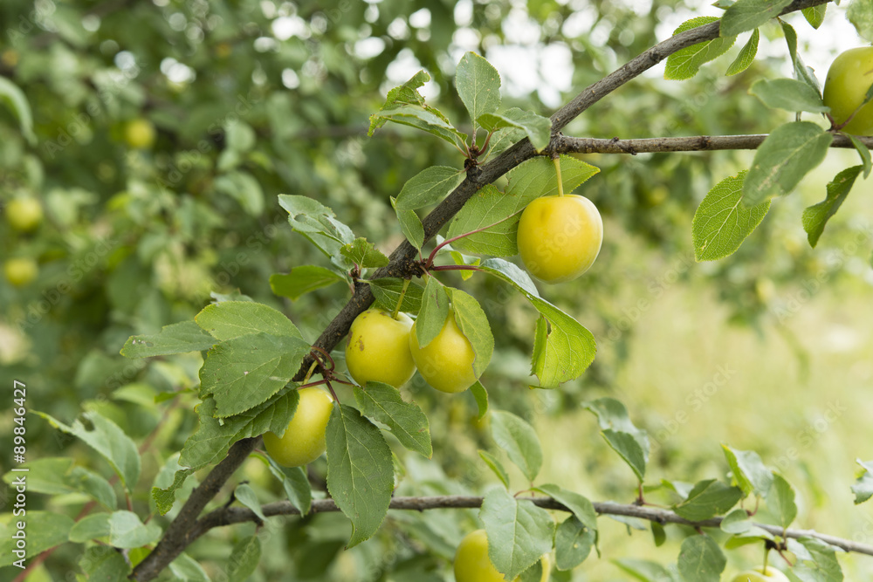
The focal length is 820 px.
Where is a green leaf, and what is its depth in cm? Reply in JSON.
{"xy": [512, 204], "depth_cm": 30.3}
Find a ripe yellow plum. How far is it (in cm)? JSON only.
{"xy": [560, 236], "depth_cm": 29.0}
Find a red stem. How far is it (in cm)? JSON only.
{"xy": [461, 236], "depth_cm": 30.4}
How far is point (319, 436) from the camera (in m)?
0.31
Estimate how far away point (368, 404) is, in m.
0.30
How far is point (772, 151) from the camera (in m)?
0.25
